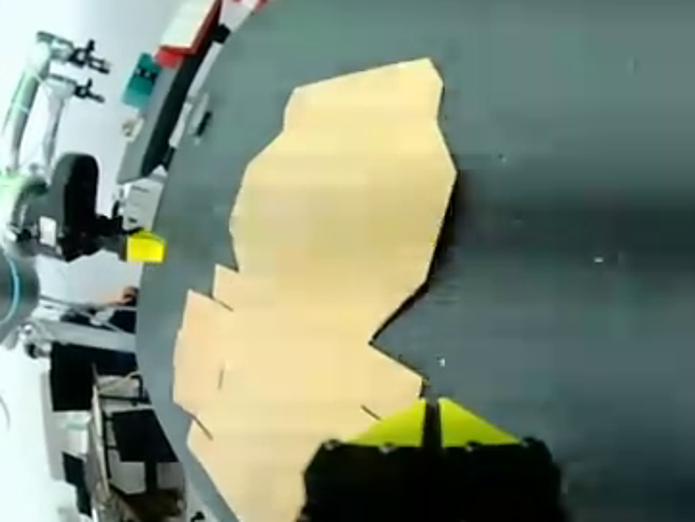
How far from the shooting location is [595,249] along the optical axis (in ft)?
0.473

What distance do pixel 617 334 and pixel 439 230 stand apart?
0.351ft

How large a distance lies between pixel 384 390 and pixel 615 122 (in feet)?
0.598

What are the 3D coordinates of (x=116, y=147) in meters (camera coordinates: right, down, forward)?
(-1.814, -0.825, 2.651)

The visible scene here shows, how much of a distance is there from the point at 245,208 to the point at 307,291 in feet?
0.498

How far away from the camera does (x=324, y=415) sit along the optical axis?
0.251 metres

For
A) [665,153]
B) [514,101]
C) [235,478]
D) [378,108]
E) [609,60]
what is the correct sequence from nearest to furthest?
[665,153] < [609,60] < [514,101] < [378,108] < [235,478]

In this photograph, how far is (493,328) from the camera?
17.5cm

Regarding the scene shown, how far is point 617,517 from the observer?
0.110 metres

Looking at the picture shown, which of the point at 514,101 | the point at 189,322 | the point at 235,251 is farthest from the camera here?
the point at 189,322

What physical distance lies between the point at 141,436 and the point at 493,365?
120.46 inches

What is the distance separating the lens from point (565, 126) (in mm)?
164

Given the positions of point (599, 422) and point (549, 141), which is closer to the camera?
point (599, 422)

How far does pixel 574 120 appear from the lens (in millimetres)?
160

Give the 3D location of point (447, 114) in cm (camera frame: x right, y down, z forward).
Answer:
(5.7, -8.7, 22.3)

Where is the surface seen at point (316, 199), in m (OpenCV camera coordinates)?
(-0.024, -0.046, 0.305)

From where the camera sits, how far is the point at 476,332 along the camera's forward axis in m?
0.182

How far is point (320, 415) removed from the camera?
254mm

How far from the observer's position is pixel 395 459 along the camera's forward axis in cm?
7.8

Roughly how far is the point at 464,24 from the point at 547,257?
173 mm

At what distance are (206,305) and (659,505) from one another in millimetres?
434

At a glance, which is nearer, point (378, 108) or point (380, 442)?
point (380, 442)
